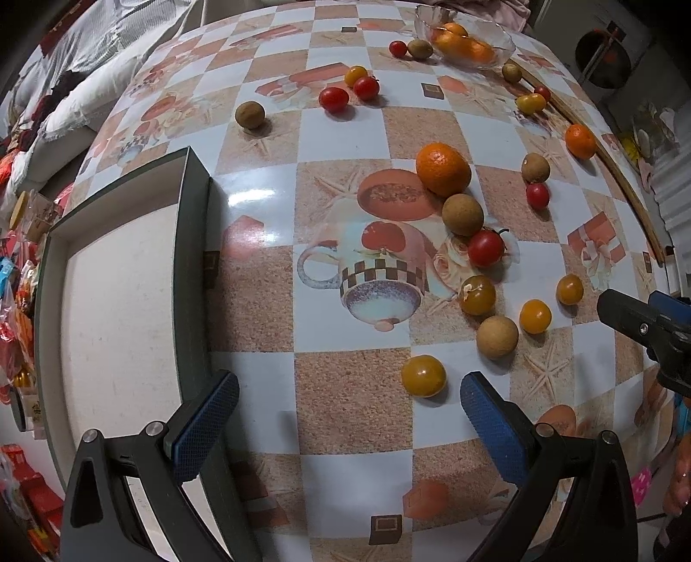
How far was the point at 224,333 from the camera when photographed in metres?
0.148

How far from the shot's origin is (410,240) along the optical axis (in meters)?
0.157

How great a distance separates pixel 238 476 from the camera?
13.0 centimetres

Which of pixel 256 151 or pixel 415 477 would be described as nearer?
pixel 415 477

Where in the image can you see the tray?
[117,303]

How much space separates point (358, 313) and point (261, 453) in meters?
0.103

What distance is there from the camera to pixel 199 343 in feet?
0.435

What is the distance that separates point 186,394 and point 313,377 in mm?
70

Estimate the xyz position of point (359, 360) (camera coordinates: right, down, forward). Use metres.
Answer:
(0.006, 0.036, 0.144)

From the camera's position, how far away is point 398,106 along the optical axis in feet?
0.592

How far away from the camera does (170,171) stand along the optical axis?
148mm

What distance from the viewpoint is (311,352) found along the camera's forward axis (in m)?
0.146

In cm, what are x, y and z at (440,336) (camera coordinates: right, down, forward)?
(5.3, 2.4, 14.6)

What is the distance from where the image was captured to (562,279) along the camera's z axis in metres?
0.141

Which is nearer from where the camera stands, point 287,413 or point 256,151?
point 287,413

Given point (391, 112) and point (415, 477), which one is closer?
point (415, 477)

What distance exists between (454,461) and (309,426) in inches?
3.61

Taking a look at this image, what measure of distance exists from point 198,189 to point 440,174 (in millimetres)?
153
